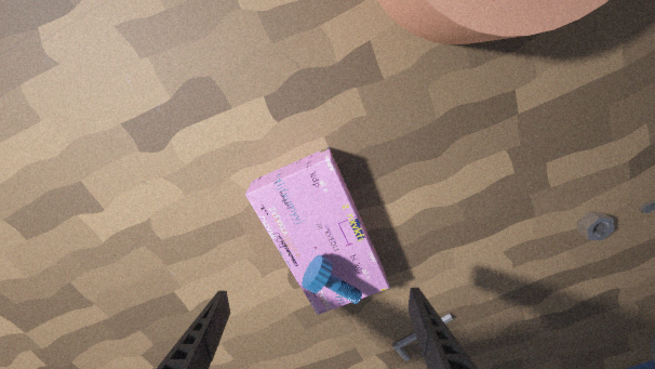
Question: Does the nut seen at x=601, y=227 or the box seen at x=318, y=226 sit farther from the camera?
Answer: nut

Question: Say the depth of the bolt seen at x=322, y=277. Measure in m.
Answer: 0.154

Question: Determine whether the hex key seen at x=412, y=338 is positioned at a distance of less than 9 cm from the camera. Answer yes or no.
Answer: No

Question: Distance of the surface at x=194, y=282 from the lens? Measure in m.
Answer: 0.201

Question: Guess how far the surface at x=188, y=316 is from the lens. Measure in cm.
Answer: 21.1

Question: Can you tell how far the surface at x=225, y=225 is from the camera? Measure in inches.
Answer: 7.3

